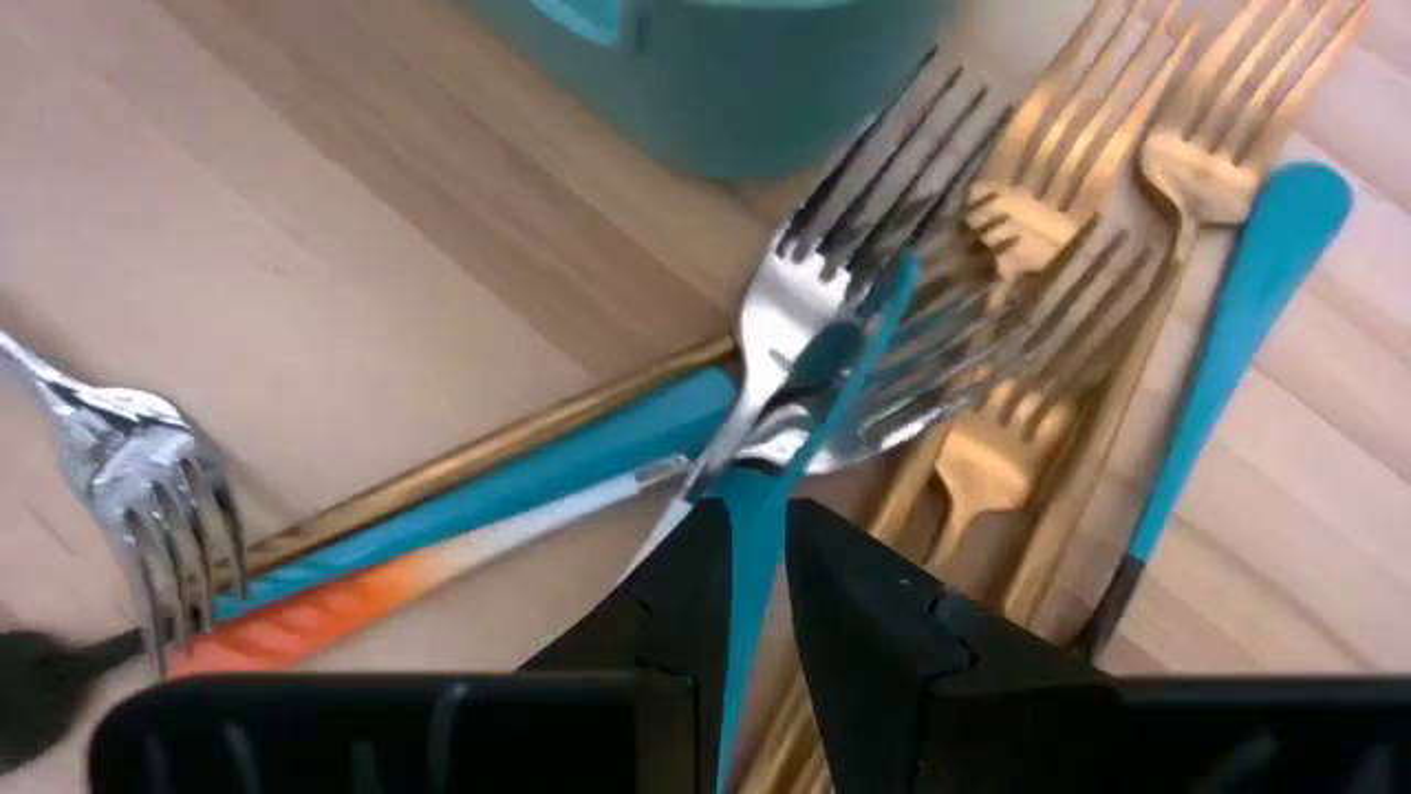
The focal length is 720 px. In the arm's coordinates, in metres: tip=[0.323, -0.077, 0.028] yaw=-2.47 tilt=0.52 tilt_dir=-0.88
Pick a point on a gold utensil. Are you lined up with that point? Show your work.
Gold utensil: pixel (1213, 142)
Where the gripper would land: (757, 522)
Gap right in the picture: about 0.104 m
Gap up in the picture: about 0.084 m
Picture right, in the arm's axes = (cos(yaw), sin(yaw)) = (cos(-2.47), sin(-2.47)) = (-0.783, -0.622)
Picture up, in the arm's axes = (-sin(yaw), cos(yaw)) = (0.622, -0.783)
Move = gap right * picture right + gap up * picture up = 0.104 * (-0.783, -0.622) + 0.084 * (0.622, -0.783) = (-0.029, -0.130) m
Goal = tip + move = (0.323, -0.077) + (-0.029, -0.130) = (0.294, -0.207) m
Length of the move = sqrt((-0.029)^2 + (-0.130)^2) = 0.133 m
Lined up (within 0.02 m)? 0.133 >= 0.02, so no
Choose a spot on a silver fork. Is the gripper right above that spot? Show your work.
Silver fork: pixel (139, 464)
Where the gripper would land: (757, 522)
Gap right in the picture: about -0.125 m
Gap up in the picture: about 0.011 m
Picture right, in the arm's axes = (cos(yaw), sin(yaw)) = (cos(-2.47), sin(-2.47)) = (-0.783, -0.622)
Picture up, in the arm's axes = (-sin(yaw), cos(yaw)) = (0.622, -0.783)
Move = gap right * picture right + gap up * picture up = -0.125 * (-0.783, -0.622) + 0.011 * (0.622, -0.783) = (0.105, 0.069) m
Goal = tip + move = (0.323, -0.077) + (0.105, 0.069) = (0.428, -0.008) m
Length of the move = sqrt(0.105^2 + 0.069^2) = 0.126 m
Lined up (within 0.02 m)? 0.126 >= 0.02, so no
